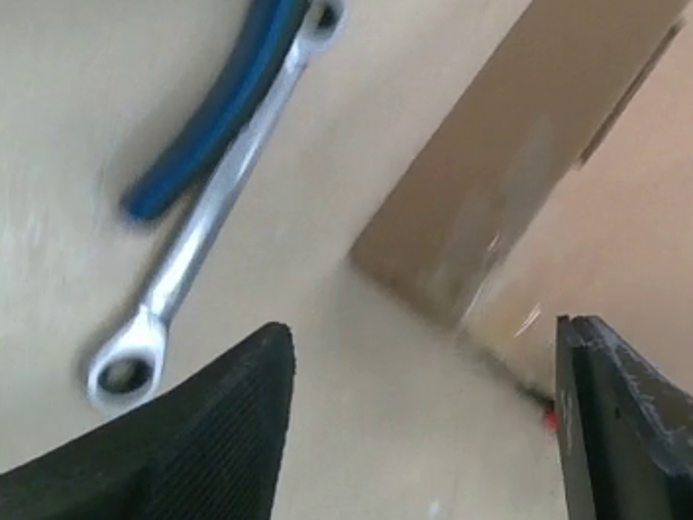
What depth does the camera see the spot at (311, 385) at?
[a] 30.4 cm [b] 13.8 cm
Answer: [a]
What distance separates the spot at (611, 52) from the camera?
[a] 87.7 cm [b] 14.6 cm [c] 26.5 cm [d] 48.2 cm
Answer: [c]
Is the camera more than 70 cm away from the spot at (171, 328)?
[a] No [b] Yes
Answer: [a]
What distance separates the spot at (533, 338) from the camera?
[a] 57.2 cm [b] 26.4 cm [c] 5.6 cm [d] 12.2 cm
Answer: [b]
